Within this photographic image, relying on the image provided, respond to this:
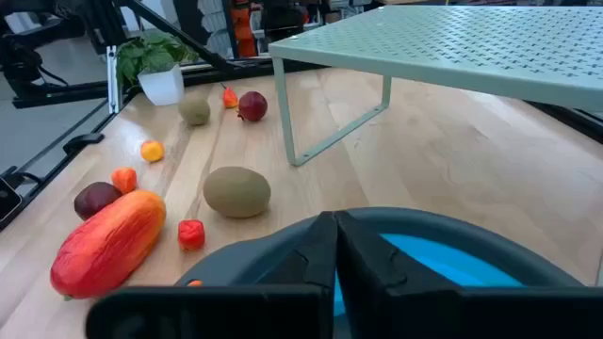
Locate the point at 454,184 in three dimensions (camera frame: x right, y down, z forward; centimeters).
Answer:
(16.9, 1.4, 33.8)

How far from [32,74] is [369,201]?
2.683 feet

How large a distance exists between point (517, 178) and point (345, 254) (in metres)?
0.338

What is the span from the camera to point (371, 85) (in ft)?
1.984

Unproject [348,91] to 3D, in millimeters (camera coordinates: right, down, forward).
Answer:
(87, -155, 589)

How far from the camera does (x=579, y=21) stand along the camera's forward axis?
0.268m

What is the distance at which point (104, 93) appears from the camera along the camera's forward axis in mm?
714

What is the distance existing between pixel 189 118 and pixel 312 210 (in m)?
0.302

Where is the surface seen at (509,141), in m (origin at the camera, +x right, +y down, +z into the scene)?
(0.270, -0.039, 0.394)

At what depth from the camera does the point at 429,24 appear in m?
0.318

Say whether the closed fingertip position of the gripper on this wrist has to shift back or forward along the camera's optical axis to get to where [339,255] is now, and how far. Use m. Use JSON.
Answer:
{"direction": "back", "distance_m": 0.022}

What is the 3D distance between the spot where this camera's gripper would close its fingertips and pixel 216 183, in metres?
0.227

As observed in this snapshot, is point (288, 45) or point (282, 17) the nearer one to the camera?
point (288, 45)

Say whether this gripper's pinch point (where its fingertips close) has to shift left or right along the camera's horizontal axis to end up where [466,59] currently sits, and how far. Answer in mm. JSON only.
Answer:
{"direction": "right", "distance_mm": 107}

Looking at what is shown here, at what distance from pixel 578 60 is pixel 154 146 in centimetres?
45.9

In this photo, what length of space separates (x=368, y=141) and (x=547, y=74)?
0.257 metres

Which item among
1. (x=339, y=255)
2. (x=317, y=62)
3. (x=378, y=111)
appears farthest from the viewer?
(x=378, y=111)

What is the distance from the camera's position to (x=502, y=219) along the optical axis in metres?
0.288

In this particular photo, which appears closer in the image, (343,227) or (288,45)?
(343,227)

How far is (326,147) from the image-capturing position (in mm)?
430

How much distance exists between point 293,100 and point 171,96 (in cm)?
25.5

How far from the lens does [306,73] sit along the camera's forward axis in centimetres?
70.4

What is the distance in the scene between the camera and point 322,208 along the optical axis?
0.328 m

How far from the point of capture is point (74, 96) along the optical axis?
2.344ft

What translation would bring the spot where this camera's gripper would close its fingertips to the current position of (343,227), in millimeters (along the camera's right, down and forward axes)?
(1, -2, -20)

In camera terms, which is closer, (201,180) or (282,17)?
(201,180)

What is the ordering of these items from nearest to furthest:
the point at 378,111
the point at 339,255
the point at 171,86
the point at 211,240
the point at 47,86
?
the point at 339,255 → the point at 211,240 → the point at 378,111 → the point at 171,86 → the point at 47,86
